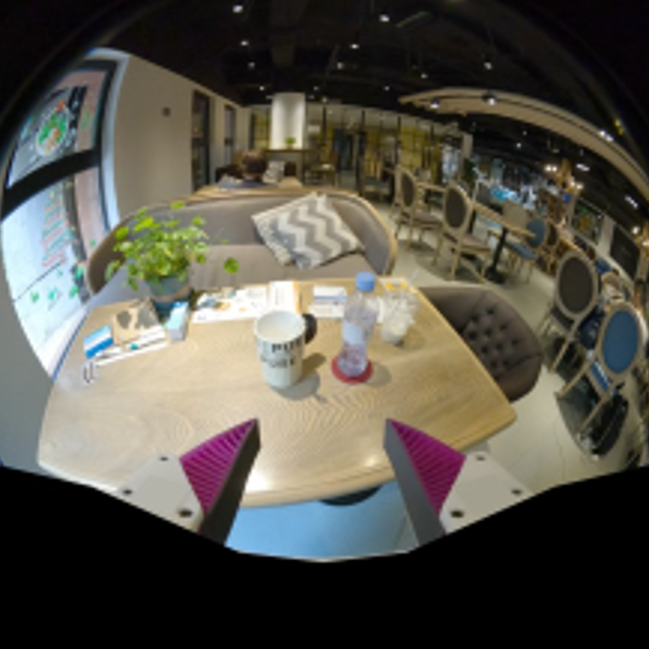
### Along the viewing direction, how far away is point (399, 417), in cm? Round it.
About 46 centimetres

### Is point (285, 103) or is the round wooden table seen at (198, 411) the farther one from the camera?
Point (285, 103)

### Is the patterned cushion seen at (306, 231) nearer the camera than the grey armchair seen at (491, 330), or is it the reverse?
The grey armchair

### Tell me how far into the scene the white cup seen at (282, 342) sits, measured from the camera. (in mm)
About 419 millimetres

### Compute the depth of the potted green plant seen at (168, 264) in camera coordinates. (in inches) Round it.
About 22 inches

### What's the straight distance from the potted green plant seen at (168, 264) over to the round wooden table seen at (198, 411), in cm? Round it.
About 37 centimetres

